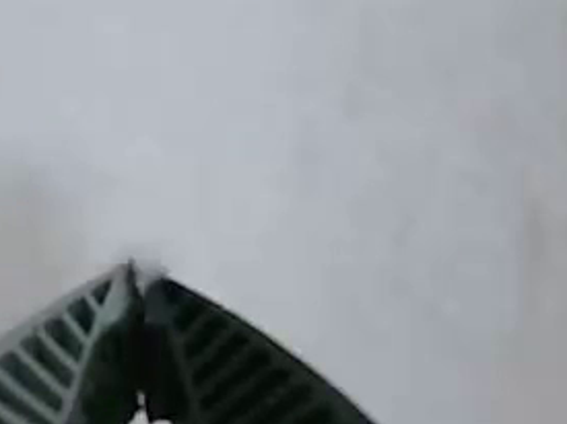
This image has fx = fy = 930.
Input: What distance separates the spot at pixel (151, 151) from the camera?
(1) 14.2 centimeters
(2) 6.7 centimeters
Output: (1)
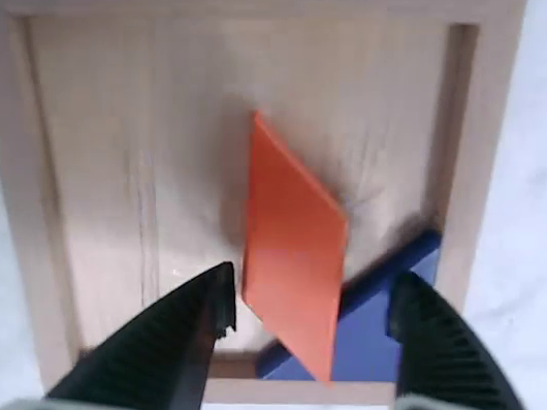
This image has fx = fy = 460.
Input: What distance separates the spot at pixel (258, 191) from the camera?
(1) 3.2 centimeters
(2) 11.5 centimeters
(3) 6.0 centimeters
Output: (2)
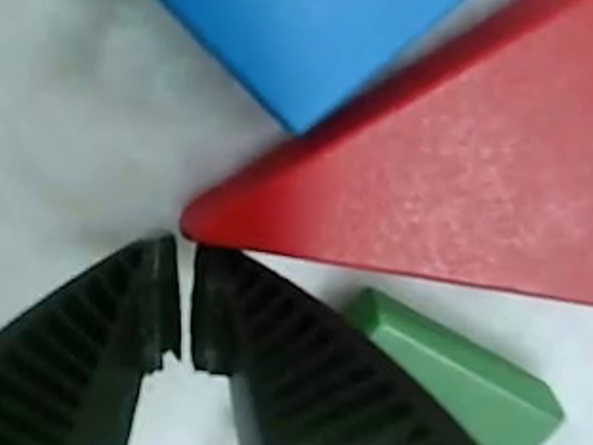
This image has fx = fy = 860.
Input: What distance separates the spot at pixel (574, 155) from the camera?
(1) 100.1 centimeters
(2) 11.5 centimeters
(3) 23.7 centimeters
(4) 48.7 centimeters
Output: (2)
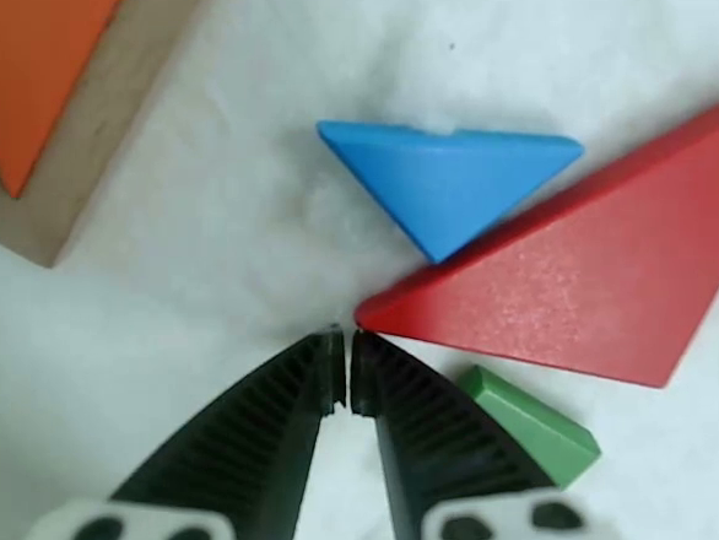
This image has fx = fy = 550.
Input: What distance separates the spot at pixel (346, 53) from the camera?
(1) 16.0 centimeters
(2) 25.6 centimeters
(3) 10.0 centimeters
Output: (3)
